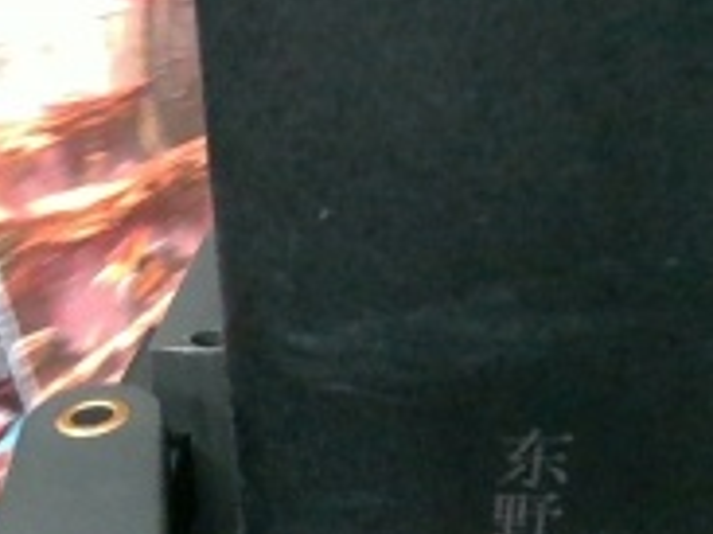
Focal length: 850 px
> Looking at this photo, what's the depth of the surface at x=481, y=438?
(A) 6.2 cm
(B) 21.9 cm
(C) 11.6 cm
A
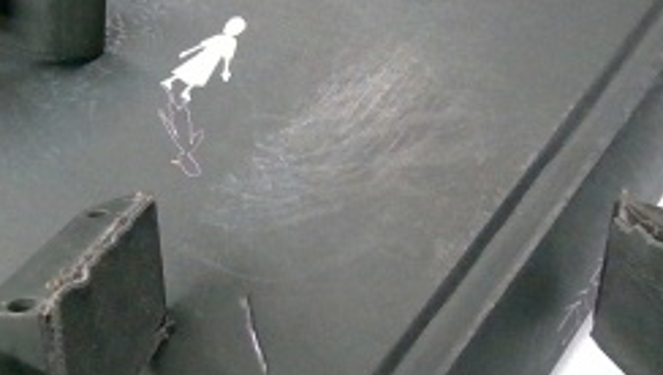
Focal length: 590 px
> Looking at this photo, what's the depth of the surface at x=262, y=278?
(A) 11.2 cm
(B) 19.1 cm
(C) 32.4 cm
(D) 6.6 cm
A
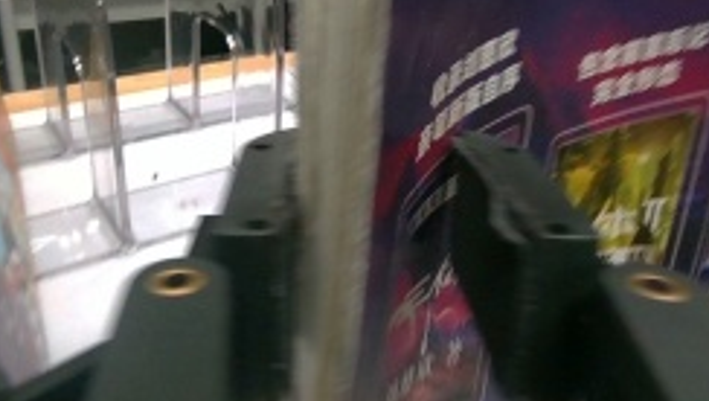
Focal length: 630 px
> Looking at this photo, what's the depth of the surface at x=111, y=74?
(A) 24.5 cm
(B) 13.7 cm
A
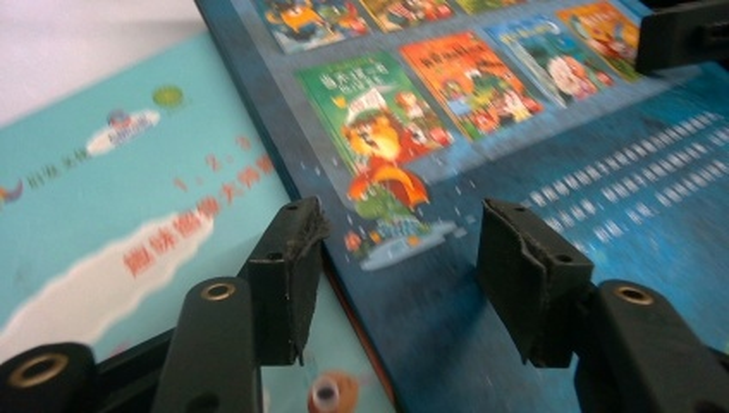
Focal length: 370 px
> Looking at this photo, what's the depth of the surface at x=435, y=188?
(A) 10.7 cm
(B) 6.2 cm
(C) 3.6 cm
A
